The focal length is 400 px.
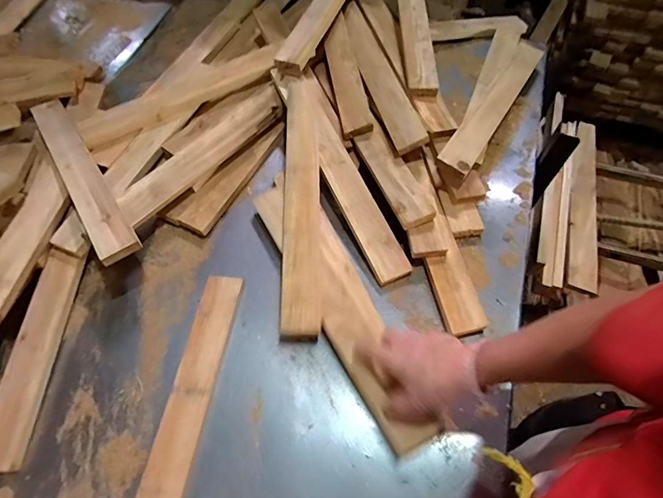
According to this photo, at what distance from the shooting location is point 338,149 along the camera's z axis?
0.789 metres

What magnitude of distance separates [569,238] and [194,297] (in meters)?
0.848

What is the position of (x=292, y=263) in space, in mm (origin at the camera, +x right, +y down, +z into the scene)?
(-63, 24, 654)

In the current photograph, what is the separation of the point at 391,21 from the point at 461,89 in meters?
0.248

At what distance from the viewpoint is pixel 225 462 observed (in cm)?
55.4

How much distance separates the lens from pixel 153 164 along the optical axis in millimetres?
785

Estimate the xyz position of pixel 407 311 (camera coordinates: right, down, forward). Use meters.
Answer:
(0.127, 0.104, 0.673)

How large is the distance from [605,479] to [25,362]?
75.5cm

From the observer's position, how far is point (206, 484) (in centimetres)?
53.8

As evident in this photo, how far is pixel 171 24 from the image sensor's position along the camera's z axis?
1.188m

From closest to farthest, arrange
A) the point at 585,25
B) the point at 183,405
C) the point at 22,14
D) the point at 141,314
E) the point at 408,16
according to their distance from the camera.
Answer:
1. the point at 183,405
2. the point at 141,314
3. the point at 408,16
4. the point at 22,14
5. the point at 585,25

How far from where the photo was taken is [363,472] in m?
0.547

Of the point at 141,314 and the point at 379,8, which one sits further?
the point at 379,8

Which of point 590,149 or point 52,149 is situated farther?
point 590,149

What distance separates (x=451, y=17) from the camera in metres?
1.090

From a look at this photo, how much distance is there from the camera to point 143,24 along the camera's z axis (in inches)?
45.38

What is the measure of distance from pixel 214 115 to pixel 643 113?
1.708 meters

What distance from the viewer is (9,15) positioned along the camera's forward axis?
4.107 feet

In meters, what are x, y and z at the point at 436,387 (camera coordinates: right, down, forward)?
(0.122, 0.162, 0.469)

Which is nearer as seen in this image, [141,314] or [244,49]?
[141,314]

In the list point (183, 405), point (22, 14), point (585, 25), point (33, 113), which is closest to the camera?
point (183, 405)

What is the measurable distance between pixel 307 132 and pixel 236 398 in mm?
494

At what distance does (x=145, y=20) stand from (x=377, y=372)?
3.884 feet
